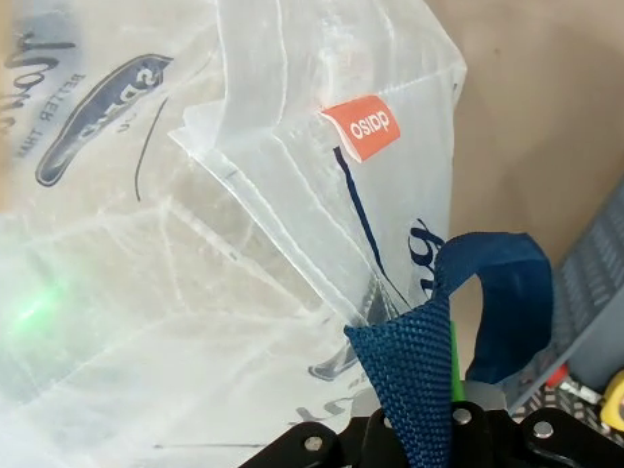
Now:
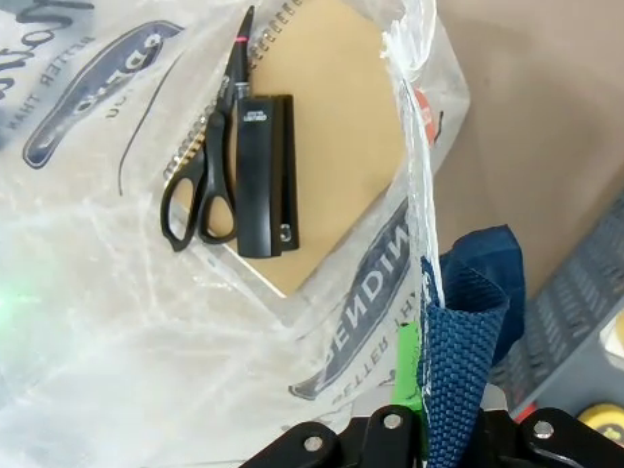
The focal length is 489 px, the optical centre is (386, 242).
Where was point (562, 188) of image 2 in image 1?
[581, 153]
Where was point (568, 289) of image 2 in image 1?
[590, 255]
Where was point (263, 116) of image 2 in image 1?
moved
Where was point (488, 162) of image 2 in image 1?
[505, 132]
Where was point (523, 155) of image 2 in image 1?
[539, 123]
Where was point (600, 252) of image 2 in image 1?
[620, 217]
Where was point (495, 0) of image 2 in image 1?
out of view
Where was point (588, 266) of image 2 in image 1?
[609, 231]
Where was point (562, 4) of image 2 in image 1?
out of view
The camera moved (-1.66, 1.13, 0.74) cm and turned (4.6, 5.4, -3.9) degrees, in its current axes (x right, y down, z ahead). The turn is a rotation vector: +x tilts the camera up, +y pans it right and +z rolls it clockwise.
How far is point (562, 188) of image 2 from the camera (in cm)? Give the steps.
Match in image 1: (581, 153)
Lens distortion: too large to triangulate
Depth by eye ≈ 34.6 cm
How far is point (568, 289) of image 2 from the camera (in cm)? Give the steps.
Match in image 1: (590, 255)
Lens distortion: too large to triangulate
Depth by eye ≈ 32.4 cm
